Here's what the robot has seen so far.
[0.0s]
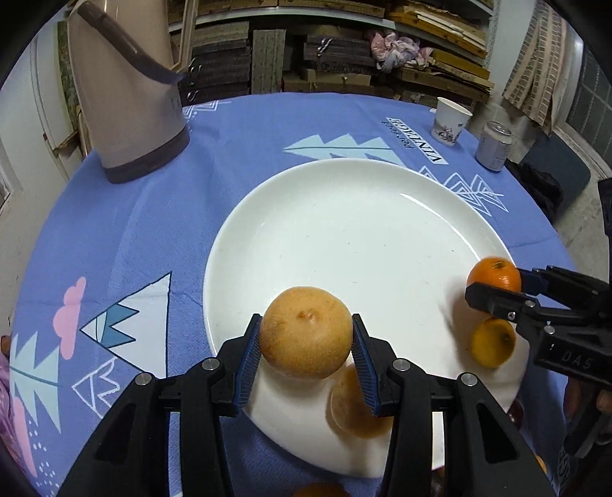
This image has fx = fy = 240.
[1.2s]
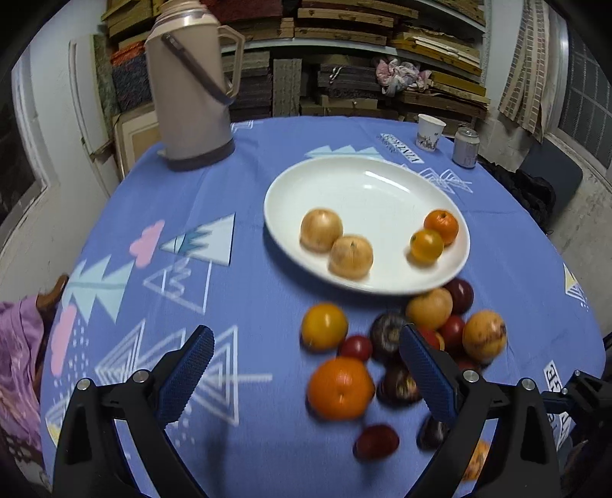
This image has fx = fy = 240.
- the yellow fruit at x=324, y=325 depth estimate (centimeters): 17.2
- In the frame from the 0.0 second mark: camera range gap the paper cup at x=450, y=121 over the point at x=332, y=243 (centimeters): 12.6
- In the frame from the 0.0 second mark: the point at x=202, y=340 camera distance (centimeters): 14.6
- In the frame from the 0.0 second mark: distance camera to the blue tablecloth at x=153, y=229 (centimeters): 20.1
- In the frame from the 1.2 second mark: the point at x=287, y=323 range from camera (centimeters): 20.8
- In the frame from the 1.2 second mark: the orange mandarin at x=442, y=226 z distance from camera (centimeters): 23.8
